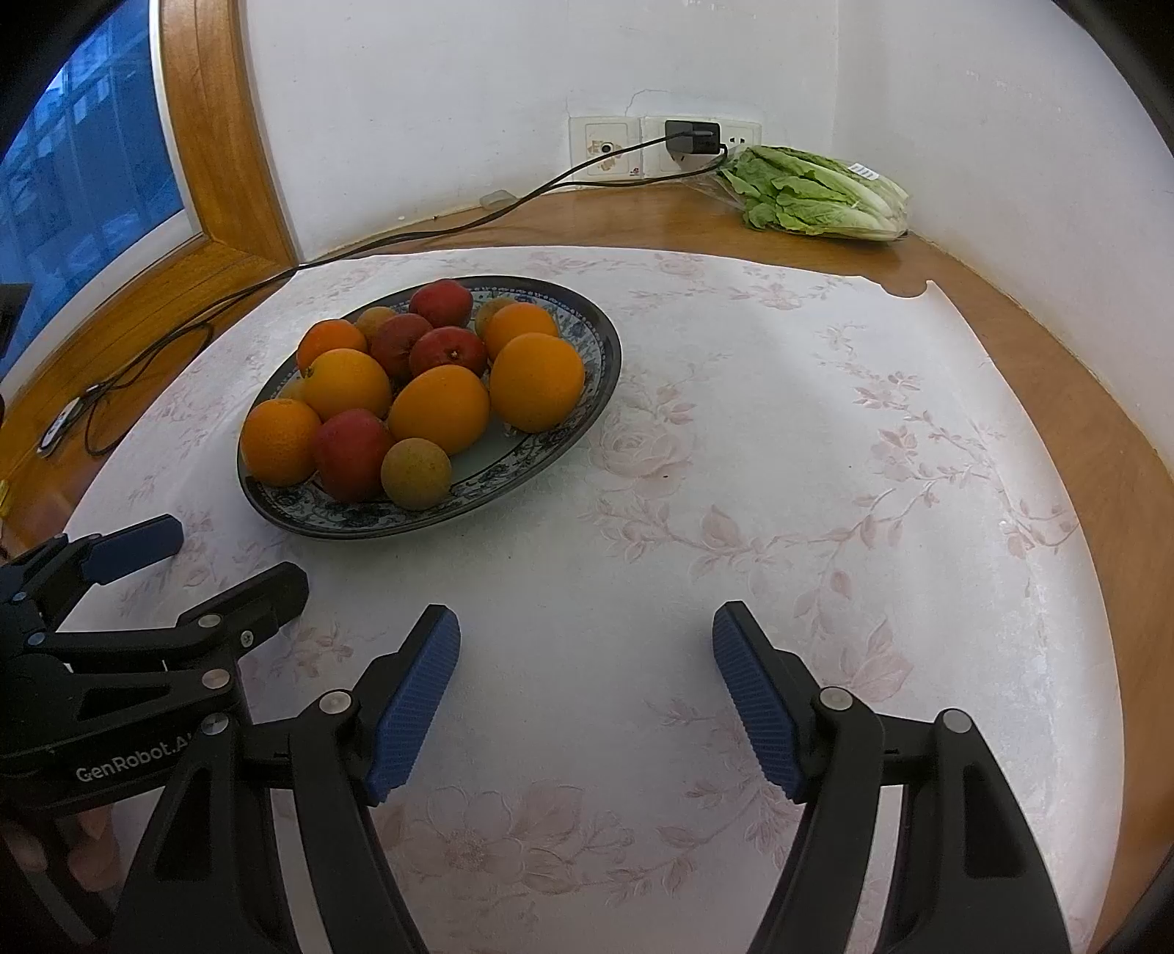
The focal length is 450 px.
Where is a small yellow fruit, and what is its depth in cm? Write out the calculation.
Pixel: (417, 472)
Opposite edges: (416, 437), (416, 510)
Apparent span = 510 - 437 = 73 px
Physical span ~ 2.3 cm
Depth = focal length * physical span / apparent span = 450 * 2.3 / 73 = 14.2 cm
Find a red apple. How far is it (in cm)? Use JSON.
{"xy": [446, 303], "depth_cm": 19.6}
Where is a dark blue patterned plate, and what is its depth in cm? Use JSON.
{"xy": [507, 455], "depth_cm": 15.9}
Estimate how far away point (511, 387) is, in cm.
14.8
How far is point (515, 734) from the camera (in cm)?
10.5
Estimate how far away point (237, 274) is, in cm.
35.2
